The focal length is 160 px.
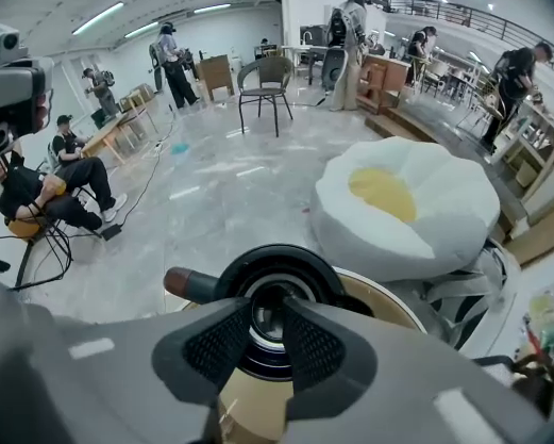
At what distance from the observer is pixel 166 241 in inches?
35.04

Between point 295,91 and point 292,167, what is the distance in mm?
2296

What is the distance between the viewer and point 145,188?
3.835 feet

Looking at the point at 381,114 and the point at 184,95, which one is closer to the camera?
the point at 381,114

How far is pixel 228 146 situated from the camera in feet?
4.67

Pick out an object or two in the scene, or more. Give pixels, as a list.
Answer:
- brown side handle (187, 282)

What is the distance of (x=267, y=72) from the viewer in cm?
129.1

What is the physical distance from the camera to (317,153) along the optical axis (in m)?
1.28

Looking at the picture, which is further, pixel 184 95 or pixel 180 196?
pixel 184 95

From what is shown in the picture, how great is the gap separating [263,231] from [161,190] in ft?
3.19

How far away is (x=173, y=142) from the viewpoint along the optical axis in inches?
63.29

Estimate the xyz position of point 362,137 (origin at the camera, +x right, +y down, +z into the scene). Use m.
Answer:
(0.866, -0.843, 1.425)

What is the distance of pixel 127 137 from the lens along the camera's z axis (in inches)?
64.34

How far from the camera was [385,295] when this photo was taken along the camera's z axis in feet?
0.96

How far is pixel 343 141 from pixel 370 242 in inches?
50.09

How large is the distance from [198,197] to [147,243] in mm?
475

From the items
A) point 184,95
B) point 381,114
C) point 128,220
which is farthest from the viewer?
point 184,95

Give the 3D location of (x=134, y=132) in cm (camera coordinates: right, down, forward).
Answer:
(-206.2, -131.1, 166.9)
